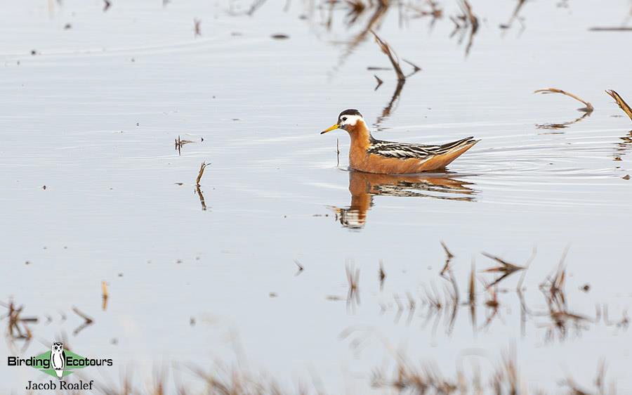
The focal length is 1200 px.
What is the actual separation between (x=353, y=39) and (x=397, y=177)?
391 inches

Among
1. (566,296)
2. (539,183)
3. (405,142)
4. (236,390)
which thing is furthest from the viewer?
(405,142)

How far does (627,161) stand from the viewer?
44.6 ft

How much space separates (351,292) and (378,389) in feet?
5.65

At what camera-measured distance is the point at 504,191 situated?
1218 centimetres

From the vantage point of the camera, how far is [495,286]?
8.52m

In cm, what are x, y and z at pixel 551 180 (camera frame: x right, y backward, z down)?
(249, -1270, -17)

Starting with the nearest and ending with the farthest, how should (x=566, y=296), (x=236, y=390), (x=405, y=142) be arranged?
(x=236, y=390) < (x=566, y=296) < (x=405, y=142)

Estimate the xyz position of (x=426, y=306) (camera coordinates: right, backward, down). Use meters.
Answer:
(0.75, -8.11, 0.73)

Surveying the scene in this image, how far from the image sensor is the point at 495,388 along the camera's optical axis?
21.2 feet

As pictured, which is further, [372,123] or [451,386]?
[372,123]

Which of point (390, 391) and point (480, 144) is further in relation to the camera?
point (480, 144)

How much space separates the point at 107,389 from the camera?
6742 mm

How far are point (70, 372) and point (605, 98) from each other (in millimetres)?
12013

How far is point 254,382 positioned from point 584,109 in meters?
11.1

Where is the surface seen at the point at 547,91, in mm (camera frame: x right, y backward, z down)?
(3089, -16016, -1420)

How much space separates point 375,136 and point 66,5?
1403cm

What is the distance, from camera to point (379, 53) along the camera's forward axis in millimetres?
21781

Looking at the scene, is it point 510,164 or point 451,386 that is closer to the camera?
point 451,386

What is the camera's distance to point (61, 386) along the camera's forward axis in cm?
699

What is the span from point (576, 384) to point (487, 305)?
150cm

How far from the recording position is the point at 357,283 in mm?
8547

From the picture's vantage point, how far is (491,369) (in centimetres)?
696
